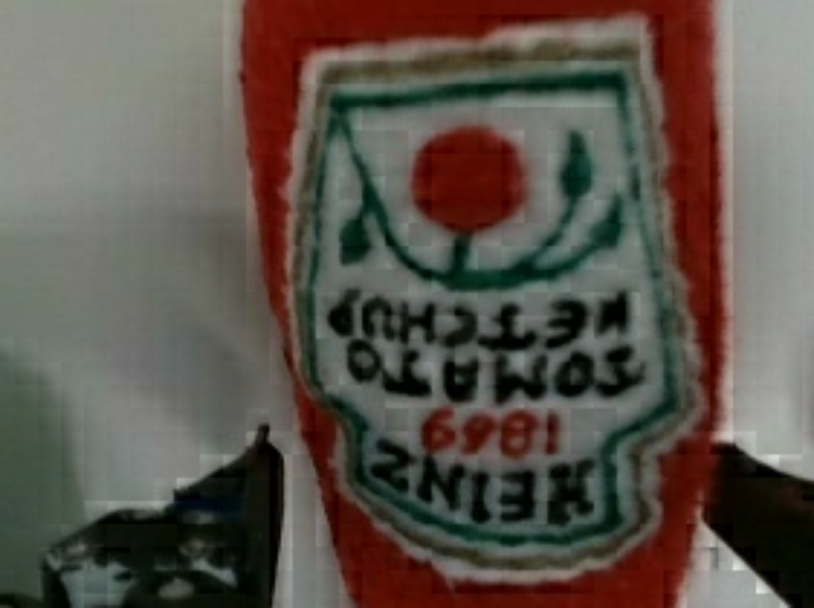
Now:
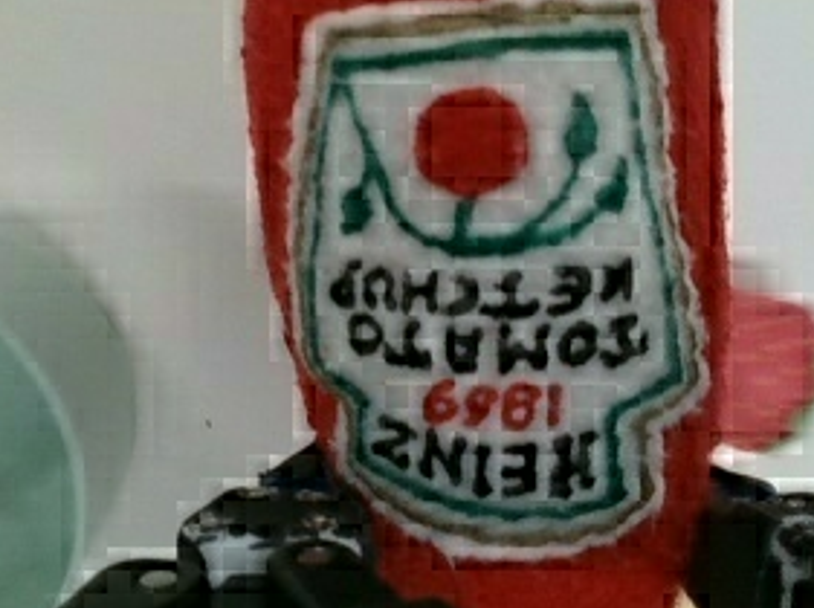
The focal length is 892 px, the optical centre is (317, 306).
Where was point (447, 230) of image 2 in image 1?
moved
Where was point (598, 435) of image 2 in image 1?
moved
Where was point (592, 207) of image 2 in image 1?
moved
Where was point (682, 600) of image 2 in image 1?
moved
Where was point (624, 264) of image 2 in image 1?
moved
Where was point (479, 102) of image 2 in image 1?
moved
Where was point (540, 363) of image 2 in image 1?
moved
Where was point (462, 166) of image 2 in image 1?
moved
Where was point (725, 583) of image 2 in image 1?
on the gripper
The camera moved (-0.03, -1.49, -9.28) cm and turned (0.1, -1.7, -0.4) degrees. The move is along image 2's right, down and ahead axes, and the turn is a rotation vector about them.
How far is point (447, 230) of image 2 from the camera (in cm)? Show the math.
In image 1: it moved, so can't triangulate
Depth by eye ~ 12.8 cm
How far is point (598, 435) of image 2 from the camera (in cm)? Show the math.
In image 1: it moved, so can't triangulate
Depth by eye ~ 13.4 cm
